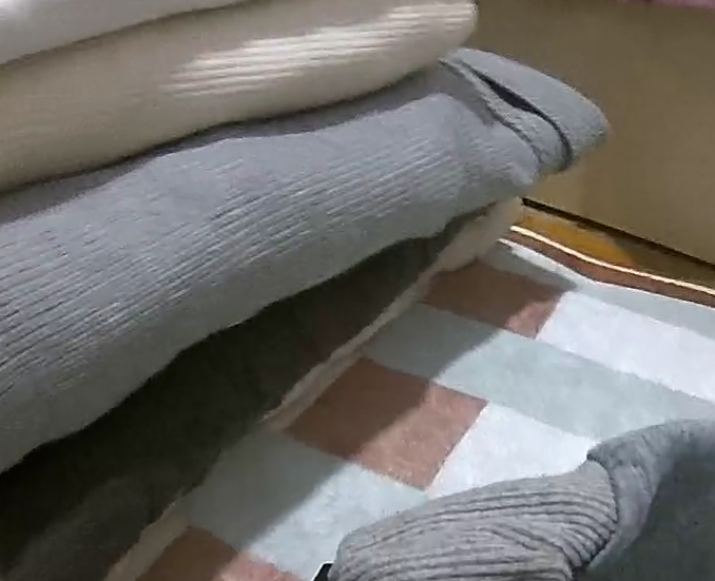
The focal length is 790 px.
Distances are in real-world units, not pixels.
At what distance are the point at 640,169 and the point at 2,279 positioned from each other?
445 millimetres

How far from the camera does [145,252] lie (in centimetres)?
20.9

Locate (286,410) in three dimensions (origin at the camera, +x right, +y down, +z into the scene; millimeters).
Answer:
(-32, 53, 350)

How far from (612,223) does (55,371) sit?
1.459ft

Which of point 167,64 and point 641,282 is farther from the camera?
point 641,282

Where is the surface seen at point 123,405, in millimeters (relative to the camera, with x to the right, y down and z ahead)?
(-71, 33, 229)

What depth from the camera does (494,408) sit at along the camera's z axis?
361mm

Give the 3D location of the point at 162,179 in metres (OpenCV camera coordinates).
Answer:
(-0.056, -0.033, 0.224)

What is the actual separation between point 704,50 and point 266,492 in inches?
15.03

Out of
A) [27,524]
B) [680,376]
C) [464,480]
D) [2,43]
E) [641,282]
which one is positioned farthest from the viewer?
[641,282]

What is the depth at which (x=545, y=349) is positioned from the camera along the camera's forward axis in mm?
407

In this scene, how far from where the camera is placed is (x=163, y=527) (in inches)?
11.23

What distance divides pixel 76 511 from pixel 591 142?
31.4 centimetres

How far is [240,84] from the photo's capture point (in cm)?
24.0

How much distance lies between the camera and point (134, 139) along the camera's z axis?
0.221 meters

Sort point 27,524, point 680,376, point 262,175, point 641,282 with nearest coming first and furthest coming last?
point 27,524 → point 262,175 → point 680,376 → point 641,282

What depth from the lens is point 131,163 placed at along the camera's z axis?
225 mm

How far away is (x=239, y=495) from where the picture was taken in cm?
30.6

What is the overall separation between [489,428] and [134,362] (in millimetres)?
189

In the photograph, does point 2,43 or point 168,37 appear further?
point 168,37

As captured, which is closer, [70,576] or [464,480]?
[70,576]

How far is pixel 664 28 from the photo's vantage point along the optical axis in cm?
46.6

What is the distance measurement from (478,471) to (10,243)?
0.214 m
